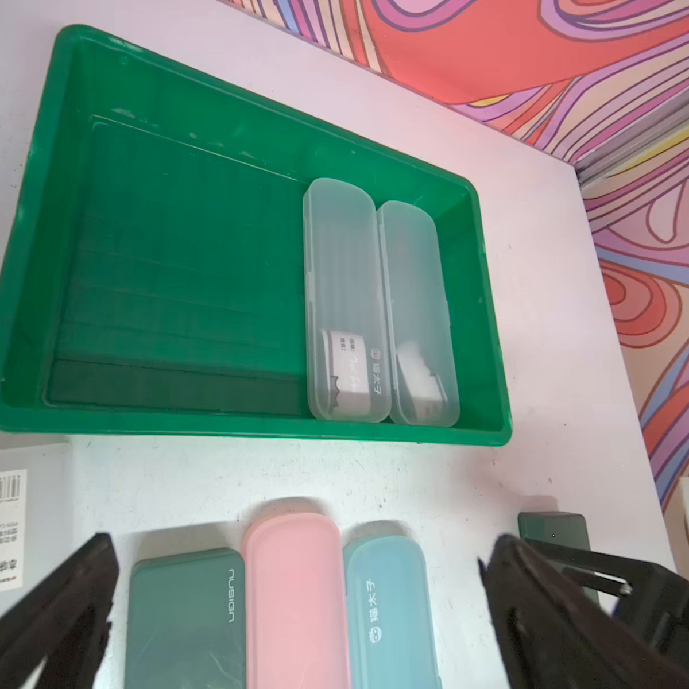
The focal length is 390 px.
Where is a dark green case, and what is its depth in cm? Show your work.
Position in the image: (185, 620)
Edges: (128, 618), (245, 618)
Span in pixels = 245 - 128 = 117 px
Real span ≈ 6.8 cm
Depth = focal length × real span / span in pixels = 390 × 6.8 / 117 = 22.7 cm
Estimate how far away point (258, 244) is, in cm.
33.5
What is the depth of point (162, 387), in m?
0.272
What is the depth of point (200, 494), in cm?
26.8
